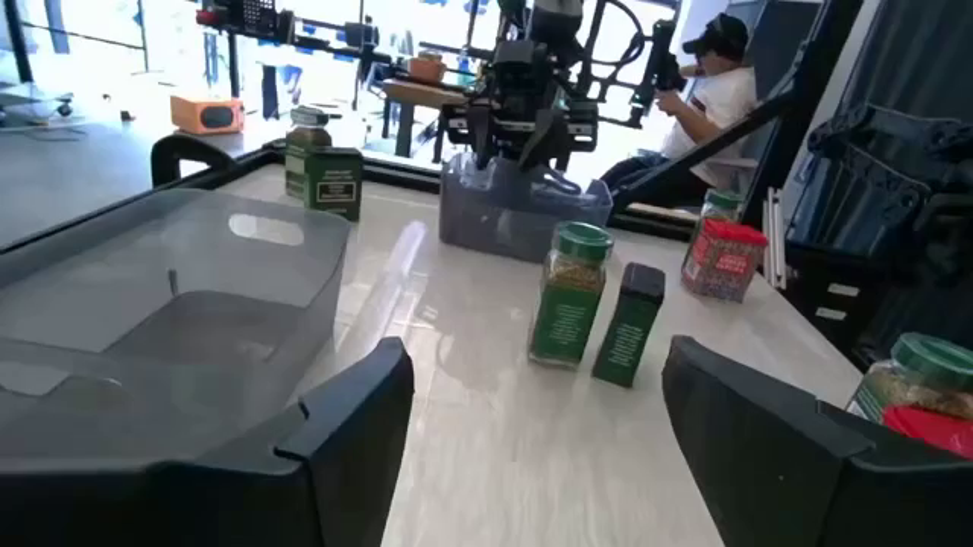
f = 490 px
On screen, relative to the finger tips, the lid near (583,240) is higher.
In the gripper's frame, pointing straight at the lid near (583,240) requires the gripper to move down.
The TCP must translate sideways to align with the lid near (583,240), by 59 millimetres right.
